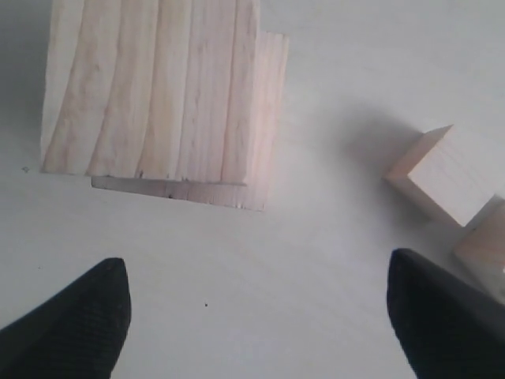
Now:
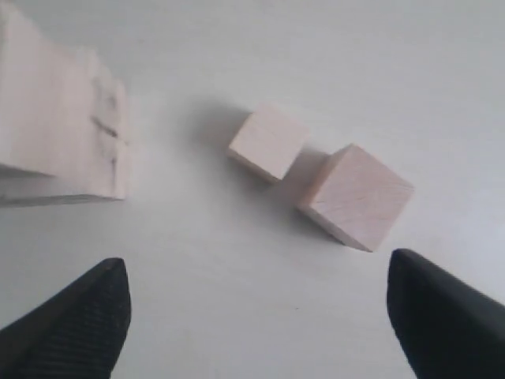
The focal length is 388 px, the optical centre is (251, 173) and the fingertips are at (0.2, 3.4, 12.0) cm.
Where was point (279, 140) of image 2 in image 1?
[469, 179]
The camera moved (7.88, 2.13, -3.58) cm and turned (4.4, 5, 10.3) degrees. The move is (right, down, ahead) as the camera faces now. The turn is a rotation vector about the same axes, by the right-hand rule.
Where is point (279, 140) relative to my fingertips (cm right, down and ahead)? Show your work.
Match in image 1: (469, 179)
Lens distortion: small
Without the rotation = (469, 179) rotated by (-4.4, -5, -10.3) degrees = (427, 173)
Disparity in x = 427 - 279 = 148 px
Pixels from centre = 427 - 251 = 176 px
Depth = (focal length * move right - pixels from centre * move ahead) / disparity = (388 * 7.88 - 176 * (-3.58)) / 148 = (3057.44 - (-630.08)) / 148 = 3687.52 / 148 = 24.9 cm
Right of the camera = (x - centre x) * depth / focal length = (279 - 251) * 24.9 / 388 = 1.8 cm
Down from the camera = (y - centre y) * depth / focal length = (140 - 173) * 24.9 / 388 = -2.1 cm
Offset = (right, down, depth) - fingertips = (1.8, -2.1, 24.9) - (0.2, 3.4, 12.0) = (1.6, -5.5, 12.9) cm
Would closing now pinch that exact spot? no
